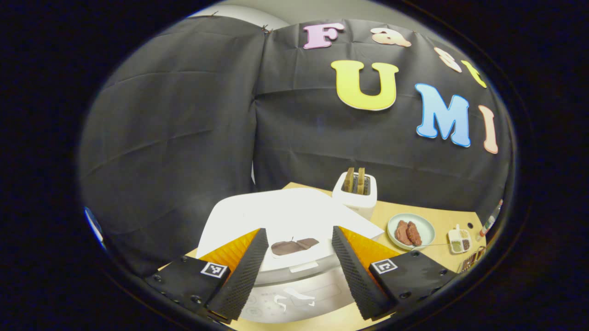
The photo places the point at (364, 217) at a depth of 38.4 cm.
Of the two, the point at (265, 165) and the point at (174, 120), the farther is the point at (265, 165).
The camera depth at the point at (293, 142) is 83.1 cm.
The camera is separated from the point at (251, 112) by 84.8 cm.
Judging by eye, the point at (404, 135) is 55.9 cm from the camera.
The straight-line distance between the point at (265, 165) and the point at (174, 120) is 65.3 cm.
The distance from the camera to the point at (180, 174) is 56.9 cm.
